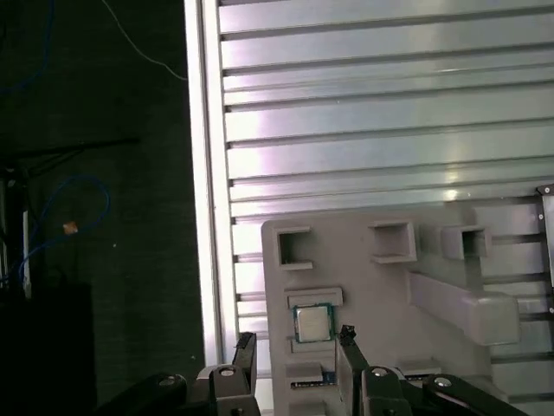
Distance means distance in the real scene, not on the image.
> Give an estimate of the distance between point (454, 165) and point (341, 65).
That's roughly 15.8 centimeters.
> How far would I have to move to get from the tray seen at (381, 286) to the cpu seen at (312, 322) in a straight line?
7.8 centimeters
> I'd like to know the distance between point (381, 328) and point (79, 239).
It comes to 121.9 centimeters.
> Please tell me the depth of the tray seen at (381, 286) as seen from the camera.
I'd estimate 34.5 centimeters.
